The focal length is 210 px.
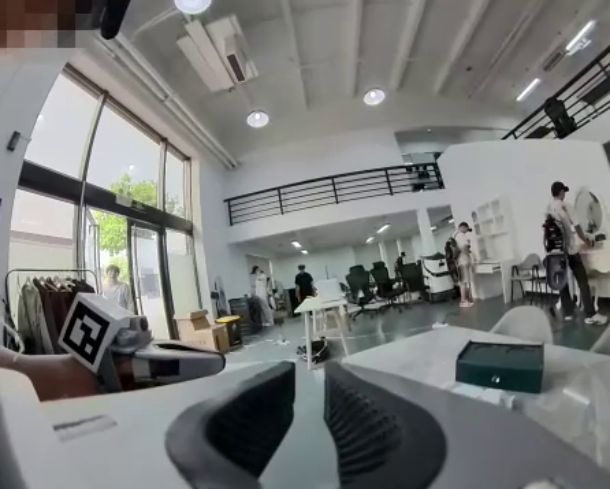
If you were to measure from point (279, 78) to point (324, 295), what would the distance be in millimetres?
5580

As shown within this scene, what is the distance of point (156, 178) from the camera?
12.118 feet

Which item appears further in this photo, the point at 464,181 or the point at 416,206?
the point at 416,206

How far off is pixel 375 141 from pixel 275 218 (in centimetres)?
378.5

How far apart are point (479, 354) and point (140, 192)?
4.727 meters

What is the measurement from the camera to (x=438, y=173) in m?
5.636

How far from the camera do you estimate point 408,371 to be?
1.995ft

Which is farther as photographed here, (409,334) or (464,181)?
(464,181)

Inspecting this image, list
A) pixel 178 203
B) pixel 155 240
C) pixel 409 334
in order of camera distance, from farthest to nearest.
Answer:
1. pixel 178 203
2. pixel 155 240
3. pixel 409 334

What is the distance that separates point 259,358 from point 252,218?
12.901 ft

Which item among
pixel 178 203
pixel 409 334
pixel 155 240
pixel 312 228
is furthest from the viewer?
pixel 312 228

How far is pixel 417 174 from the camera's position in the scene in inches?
231.54

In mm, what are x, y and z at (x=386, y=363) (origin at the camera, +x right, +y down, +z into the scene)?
(328, 475, 716)

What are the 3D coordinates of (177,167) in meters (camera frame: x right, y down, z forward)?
(-3.134, -1.922, 4.494)

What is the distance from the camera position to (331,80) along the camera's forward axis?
5073 millimetres

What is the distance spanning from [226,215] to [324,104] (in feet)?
15.304

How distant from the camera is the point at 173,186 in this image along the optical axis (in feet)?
14.062

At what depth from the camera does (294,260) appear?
7857 millimetres

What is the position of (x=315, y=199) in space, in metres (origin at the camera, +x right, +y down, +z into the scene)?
(0.285, -1.267, 5.706)

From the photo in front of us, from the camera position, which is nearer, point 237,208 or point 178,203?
point 178,203

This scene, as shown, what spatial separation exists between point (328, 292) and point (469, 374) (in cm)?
216.6

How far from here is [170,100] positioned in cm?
326.5

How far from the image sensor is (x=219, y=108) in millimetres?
5099
